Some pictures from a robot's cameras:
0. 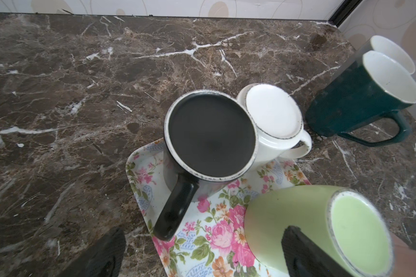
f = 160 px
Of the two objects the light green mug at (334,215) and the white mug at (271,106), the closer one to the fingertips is the light green mug.
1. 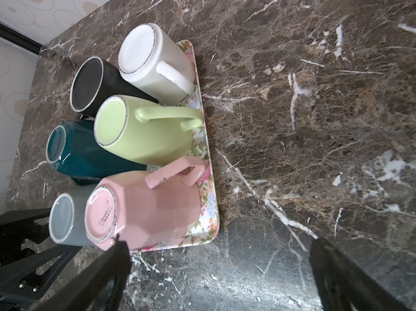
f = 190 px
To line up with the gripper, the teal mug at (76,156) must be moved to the right in this image.
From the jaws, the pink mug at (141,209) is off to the left as seen in the photo.
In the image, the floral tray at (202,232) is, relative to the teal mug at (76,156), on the right.
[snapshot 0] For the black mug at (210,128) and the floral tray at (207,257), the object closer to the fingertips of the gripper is the black mug.
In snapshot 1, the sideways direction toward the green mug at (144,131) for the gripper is left.
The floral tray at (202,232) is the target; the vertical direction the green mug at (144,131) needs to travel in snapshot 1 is down.
